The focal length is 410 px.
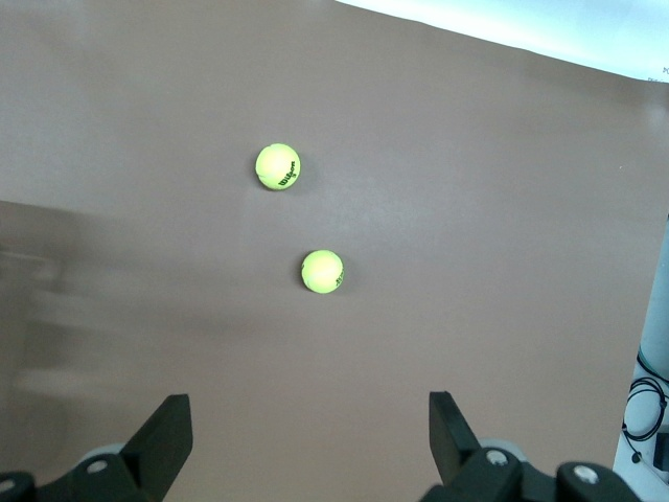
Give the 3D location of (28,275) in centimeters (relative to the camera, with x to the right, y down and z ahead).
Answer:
(-47.7, 3.5, 62.0)

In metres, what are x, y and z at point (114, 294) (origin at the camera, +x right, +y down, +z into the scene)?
(-0.353, 0.066, 0.638)

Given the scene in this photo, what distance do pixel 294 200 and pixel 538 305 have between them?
0.48 m

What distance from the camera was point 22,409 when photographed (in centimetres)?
63.2

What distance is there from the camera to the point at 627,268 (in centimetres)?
74.9

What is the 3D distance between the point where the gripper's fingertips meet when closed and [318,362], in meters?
0.54

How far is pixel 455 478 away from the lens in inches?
3.95

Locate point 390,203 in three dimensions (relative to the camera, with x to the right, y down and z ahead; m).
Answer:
(0.090, -0.083, 0.684)

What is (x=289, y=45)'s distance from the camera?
645 millimetres

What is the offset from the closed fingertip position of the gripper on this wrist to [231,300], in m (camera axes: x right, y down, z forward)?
(-0.162, 0.019, 0.498)

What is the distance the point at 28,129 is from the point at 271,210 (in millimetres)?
382

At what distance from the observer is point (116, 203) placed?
2.063ft

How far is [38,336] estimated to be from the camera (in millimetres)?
627

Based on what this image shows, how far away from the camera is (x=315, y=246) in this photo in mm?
673

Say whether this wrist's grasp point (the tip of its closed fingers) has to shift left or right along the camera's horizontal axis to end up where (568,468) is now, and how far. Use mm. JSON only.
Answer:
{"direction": "right", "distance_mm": 68}

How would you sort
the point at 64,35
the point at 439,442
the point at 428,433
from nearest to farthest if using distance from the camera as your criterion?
the point at 439,442 → the point at 64,35 → the point at 428,433

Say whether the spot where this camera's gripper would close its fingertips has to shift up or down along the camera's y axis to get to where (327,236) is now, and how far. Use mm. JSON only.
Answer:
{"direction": "up", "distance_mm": 86}

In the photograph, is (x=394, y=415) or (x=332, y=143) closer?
(x=332, y=143)

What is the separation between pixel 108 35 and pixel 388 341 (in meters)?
0.66

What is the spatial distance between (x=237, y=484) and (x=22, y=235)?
0.53m

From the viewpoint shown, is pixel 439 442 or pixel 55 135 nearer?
pixel 439 442

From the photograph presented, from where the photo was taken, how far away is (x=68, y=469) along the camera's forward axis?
2.118ft

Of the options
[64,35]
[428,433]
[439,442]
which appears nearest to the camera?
[439,442]

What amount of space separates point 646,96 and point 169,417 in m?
0.92

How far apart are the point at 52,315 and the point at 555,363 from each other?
0.86m

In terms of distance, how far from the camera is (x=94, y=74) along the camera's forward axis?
24.10 inches
